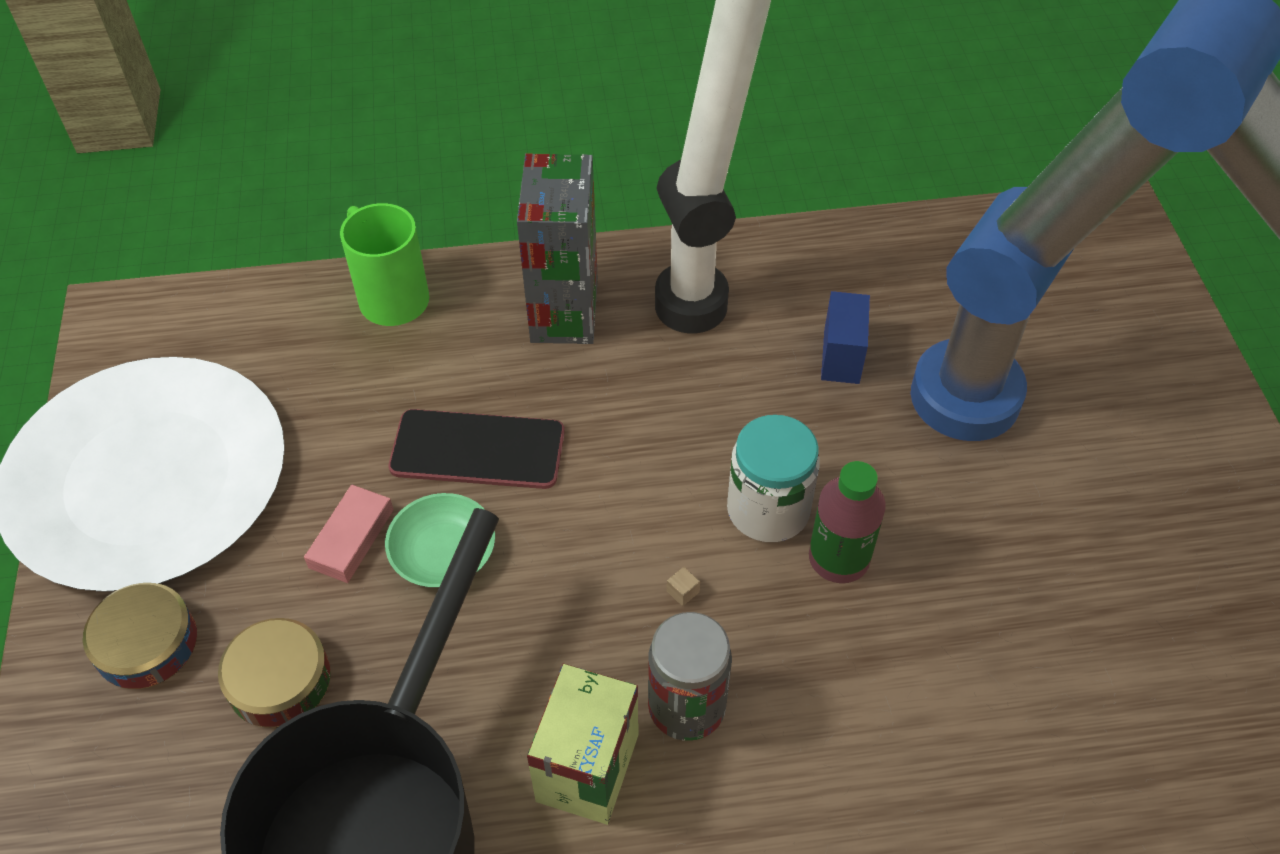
- The box @ <584, 743> is how far from the camera?
a) 22 centimeters b) 190 centimeters c) 92 centimeters d) 45 centimeters
- c) 92 centimeters
- Tell me the distance from the viewpoint to the jar @ <773, 478>.
a) 411 centimeters b) 54 centimeters c) 106 centimeters d) 208 centimeters
- c) 106 centimeters
- Give the 3D distance separating the can @ <274, 672> and the cube @ <683, 586>.
a) 34 centimeters b) 20 centimeters
- a) 34 centimeters
- Looking at this photo, is the cube @ <683, 586> or the spot at <1245, 305> farther from where the picture was taken?
a) the spot at <1245, 305> b) the cube @ <683, 586>
- a) the spot at <1245, 305>
- Checking: how far is the spot at <1120, 411> from the box @ <584, 743>?
a) 63 centimeters b) 136 centimeters
- a) 63 centimeters
- depth of the spot at <1121, 143>
a) 44 centimeters b) 90 centimeters c) 63 centimeters d) 31 centimeters
- b) 90 centimeters
